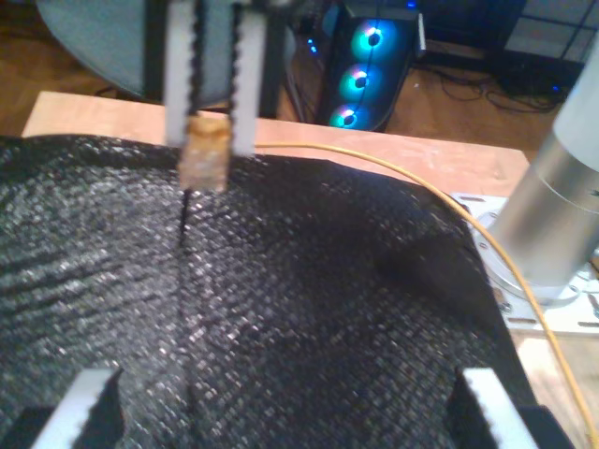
hey which is further back, point <143, 391> or point <193, 202>
Point <193, 202>
ok so point <148, 214> and point <394, 169>, which one is further away from the camera in this shot
Point <394, 169>
If you stretched a string from point <143, 391> straight to point <221, 267>, how long would it be? A rough figure will do.
~11 cm
farther from camera: point <221, 267> or point <30, 36>?
Point <30, 36>
Can you tell how far point <1, 410> is from the camera? A rough figure will do.
~34 cm
